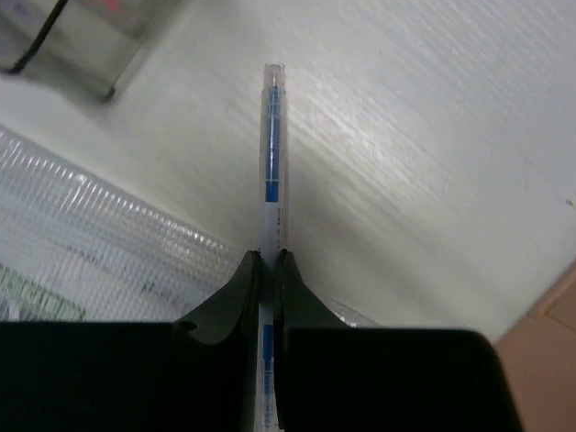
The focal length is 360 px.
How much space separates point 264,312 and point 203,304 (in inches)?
2.00

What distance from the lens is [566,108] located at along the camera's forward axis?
0.468 ft

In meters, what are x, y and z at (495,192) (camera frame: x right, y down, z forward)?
(0.086, -0.010, 0.147)

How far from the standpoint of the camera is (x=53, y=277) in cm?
15.7

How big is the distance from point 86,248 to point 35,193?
32 mm

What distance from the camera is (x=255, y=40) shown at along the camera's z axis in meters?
0.144

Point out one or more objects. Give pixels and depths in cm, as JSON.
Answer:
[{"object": "blue pen", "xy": [271, 179], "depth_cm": 14.5}, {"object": "desk", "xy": [406, 160], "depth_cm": 14.7}]

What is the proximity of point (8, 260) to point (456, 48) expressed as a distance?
0.209 meters

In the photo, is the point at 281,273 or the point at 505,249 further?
the point at 505,249

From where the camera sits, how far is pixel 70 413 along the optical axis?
0.029m

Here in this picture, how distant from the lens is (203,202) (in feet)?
0.499

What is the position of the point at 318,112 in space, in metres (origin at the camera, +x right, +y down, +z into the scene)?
(0.012, -0.042, 0.147)

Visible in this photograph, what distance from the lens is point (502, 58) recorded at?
14.1 cm

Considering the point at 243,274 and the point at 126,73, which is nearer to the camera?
the point at 243,274

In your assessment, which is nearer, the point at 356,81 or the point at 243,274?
the point at 243,274

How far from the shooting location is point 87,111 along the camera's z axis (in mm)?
150

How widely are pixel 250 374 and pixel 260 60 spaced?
0.116 metres

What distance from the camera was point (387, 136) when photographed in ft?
0.481
